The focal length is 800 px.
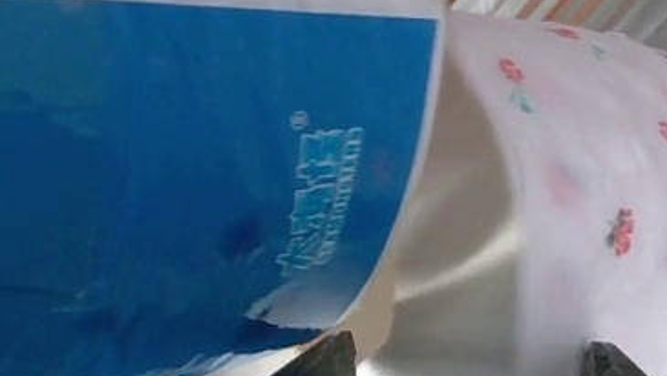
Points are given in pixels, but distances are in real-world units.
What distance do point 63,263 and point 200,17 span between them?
0.03 m

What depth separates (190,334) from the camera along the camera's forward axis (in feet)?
0.32

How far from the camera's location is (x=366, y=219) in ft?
0.34

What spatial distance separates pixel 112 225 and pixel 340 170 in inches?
1.11

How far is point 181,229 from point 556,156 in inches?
2.96

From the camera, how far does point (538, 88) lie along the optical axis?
143 millimetres

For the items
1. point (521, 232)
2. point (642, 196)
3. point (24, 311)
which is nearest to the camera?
point (24, 311)

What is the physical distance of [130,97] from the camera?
0.07 metres

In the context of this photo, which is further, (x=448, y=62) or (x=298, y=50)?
(x=448, y=62)

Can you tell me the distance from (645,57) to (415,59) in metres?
0.11

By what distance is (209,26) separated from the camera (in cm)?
7.9

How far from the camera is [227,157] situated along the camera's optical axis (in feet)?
0.28

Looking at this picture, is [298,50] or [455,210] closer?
[298,50]

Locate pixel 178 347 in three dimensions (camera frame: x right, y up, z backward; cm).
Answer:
(-1.8, -1.9, -9.7)

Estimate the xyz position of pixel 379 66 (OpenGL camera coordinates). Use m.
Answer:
(0.006, 0.014, -0.095)

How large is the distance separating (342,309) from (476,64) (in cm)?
4.9

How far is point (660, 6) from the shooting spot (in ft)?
1.21

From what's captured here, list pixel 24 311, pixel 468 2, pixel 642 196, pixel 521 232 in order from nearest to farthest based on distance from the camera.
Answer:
pixel 24 311, pixel 521 232, pixel 642 196, pixel 468 2

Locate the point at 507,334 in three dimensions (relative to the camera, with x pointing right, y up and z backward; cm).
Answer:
(2.9, -2.5, -13.1)

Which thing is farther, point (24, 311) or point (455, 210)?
point (455, 210)

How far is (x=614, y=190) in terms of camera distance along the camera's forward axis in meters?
0.14

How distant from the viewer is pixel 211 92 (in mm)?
81

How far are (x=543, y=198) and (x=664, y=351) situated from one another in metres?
0.06
